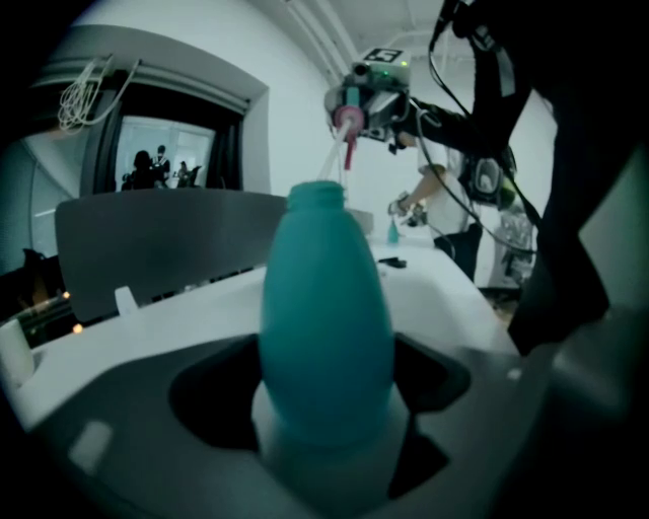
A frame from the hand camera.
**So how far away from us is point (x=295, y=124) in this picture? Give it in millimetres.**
The depth is 828 millimetres.

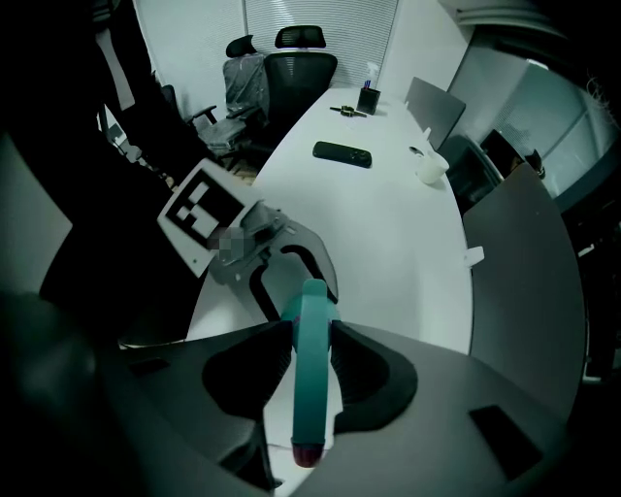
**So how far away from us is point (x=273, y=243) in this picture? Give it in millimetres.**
The depth is 154 millimetres.

